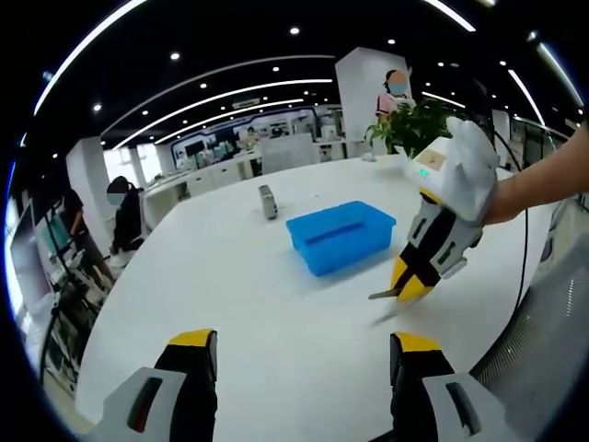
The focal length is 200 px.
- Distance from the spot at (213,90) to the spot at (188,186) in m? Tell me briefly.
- The distance is about 2.58m.
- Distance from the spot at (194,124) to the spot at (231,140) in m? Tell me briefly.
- The distance is about 1.28m.
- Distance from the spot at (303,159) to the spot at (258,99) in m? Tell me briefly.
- The distance is about 3.96m.
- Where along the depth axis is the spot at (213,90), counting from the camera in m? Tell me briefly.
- Looks like 2.92m.
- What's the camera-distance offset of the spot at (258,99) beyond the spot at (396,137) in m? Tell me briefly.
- I'd say 3.40m.
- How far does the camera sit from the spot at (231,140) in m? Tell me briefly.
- Roughly 4.43m from the viewpoint.
